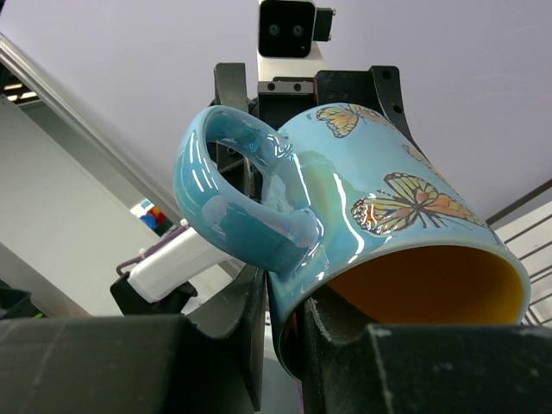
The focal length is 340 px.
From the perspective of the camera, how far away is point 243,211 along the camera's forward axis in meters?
0.097

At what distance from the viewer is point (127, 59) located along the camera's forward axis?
2.094 ft

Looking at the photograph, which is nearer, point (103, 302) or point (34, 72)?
point (34, 72)

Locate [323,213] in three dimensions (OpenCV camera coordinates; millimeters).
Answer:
(13, 0, 108)

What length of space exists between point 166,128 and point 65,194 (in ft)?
6.927

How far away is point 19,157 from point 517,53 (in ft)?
9.176

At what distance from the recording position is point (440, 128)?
564 millimetres

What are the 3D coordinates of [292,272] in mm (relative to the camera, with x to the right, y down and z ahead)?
(3, 19, 105)

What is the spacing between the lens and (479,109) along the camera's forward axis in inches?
21.11

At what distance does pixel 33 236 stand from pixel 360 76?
2405mm

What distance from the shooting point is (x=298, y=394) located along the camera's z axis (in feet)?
2.118

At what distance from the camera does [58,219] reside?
2.213m

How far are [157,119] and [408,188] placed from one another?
0.672m

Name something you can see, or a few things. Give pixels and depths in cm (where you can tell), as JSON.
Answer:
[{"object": "handle", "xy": [231, 207], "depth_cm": 9.7}, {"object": "rim wall", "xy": [297, 321]}, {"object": "mug", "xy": [405, 216], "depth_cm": 10.0}]

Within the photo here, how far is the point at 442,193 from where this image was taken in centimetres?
11.2

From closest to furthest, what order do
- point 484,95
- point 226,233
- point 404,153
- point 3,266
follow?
point 226,233 < point 404,153 < point 484,95 < point 3,266

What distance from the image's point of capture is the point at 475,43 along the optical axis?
496 mm

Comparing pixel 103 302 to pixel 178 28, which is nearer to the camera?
pixel 178 28
